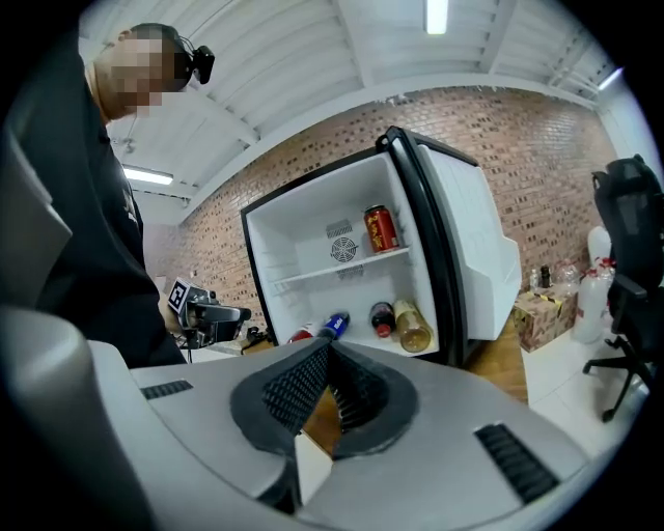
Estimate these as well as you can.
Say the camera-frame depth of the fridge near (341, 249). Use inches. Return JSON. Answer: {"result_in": 23.5}
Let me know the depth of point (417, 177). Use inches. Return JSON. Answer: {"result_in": 9.9}
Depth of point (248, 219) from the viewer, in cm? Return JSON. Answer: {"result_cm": 44.1}
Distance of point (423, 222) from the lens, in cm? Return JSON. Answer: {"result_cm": 27.4}
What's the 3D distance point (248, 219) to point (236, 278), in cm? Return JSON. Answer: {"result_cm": 197.8}
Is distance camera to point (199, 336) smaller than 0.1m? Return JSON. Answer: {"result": false}
